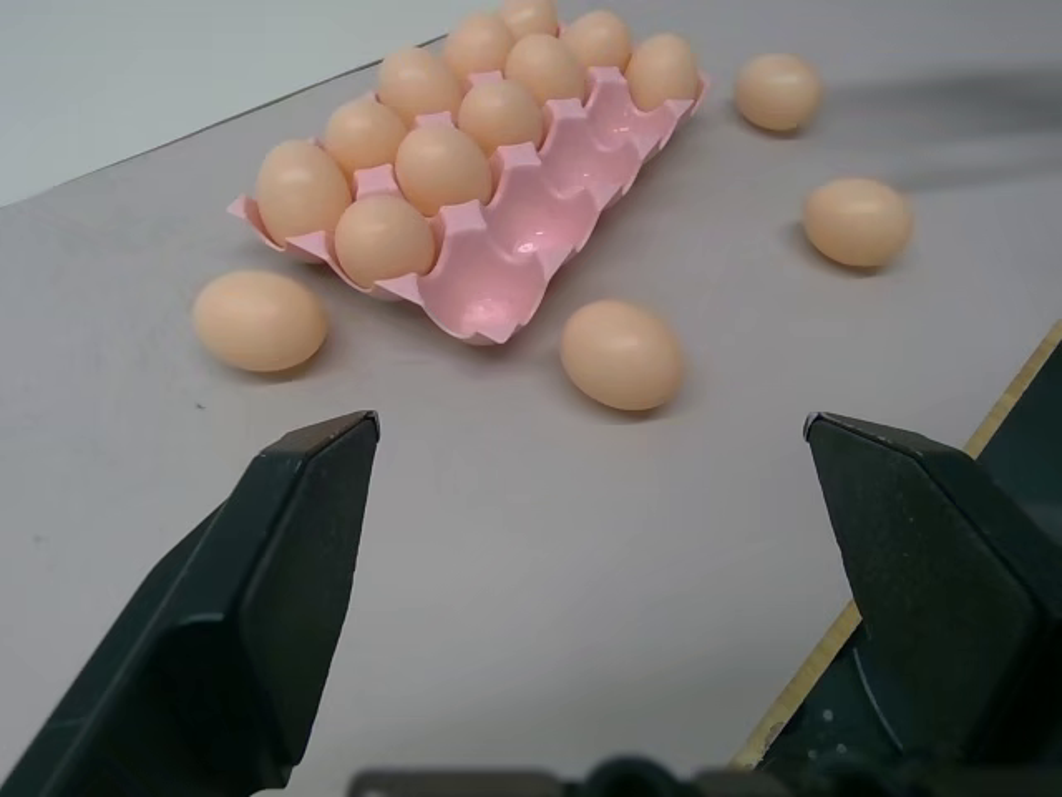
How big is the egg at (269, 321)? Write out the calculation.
Real size ≈ 4.5 cm
Edge pixels: (193, 321), (326, 321)
Size in the image = 326 − 193 = 133 px
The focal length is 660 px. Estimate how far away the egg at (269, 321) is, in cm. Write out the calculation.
Depth = focal length × real size ÷ size in the image = 660 × 4.5 ÷ 133 = 22.3 cm
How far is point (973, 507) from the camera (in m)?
0.069
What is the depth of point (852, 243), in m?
0.277
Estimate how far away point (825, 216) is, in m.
0.281
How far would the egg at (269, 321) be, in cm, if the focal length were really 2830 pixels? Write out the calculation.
Depth = focal length × real size ÷ size in the image = 2830 × 4.5 ÷ 133 = 95.8 cm
